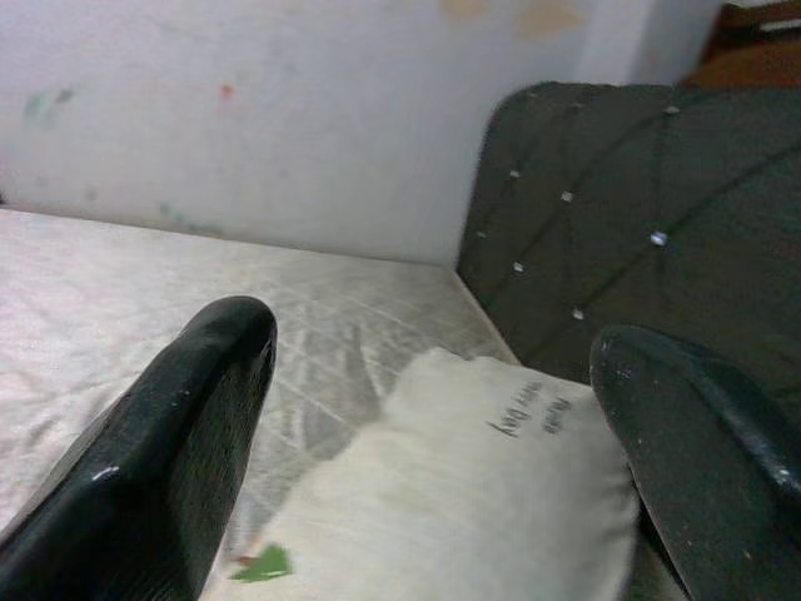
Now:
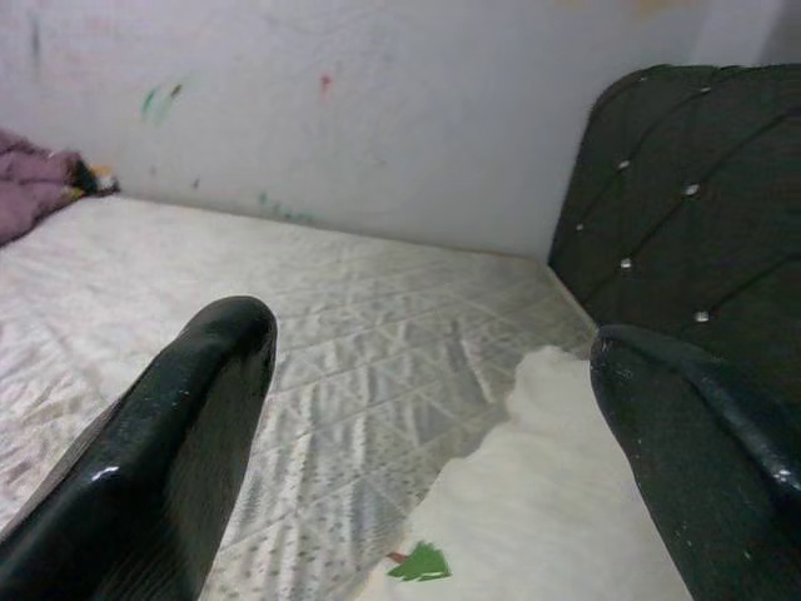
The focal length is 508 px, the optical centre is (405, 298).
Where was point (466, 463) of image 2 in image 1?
[330, 464]
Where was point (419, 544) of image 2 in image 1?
[269, 545]
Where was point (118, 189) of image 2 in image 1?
[3, 201]
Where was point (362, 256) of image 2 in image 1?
[268, 266]
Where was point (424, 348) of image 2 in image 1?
[322, 355]
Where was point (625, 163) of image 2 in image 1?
[515, 174]
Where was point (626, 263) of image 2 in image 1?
[518, 267]
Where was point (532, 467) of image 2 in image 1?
[389, 463]
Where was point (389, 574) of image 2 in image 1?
[232, 577]
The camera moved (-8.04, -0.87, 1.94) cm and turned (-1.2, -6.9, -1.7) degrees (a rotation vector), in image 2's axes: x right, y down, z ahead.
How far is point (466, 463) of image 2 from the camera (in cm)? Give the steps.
Match in image 1: (330, 464)
Lens distortion: small
With the camera's turn undone = (330, 464) rotated by (1.2, 6.9, 1.7) degrees = (387, 449)
Parallax in x = 387 - 466 = -79 px
Pixels from centre = 387 - 405 = -18 px
Depth = (focal length * move right - pixels from centre * move ahead) / parallax = (508 * (-8.04) - (-18) * 1.94) / (-79) = (-4084.32 - (-34.92)) / (-79) = -4049.4 / (-79) = 51.3 cm
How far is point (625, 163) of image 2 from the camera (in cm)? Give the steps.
Match in image 1: (515, 174)
Lens distortion: small
With the camera's turn undone = (515, 174) rotated by (1.2, 6.9, 1.7) degrees = (586, 162)
Parallax in x = 586 - 625 = -39 px
Pixels from centre = 586 - 405 = 181 px
Depth = (focal length * move right - pixels from centre * move ahead) / parallax = (508 * (-8.04) - 181 * 1.94) / (-39) = (-4084.32 - 351.14) / (-39) = -4435.46 / (-39) = 113.7 cm
